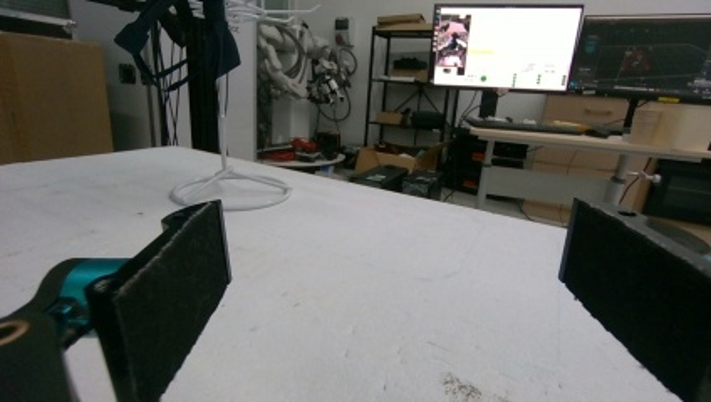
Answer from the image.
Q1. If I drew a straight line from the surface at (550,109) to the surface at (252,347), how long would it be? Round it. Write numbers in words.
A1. Two hundred forty-seven centimetres

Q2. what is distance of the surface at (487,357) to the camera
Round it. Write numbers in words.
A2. Nineteen centimetres

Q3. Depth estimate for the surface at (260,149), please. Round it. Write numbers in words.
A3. Three hundred four centimetres

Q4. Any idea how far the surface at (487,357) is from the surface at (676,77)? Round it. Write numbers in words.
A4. One hundred seventy-nine centimetres

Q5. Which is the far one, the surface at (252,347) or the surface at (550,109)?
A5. The surface at (550,109)

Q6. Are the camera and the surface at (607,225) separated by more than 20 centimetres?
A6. Nope

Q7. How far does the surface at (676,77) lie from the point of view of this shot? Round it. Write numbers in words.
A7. One hundred forty-one centimetres

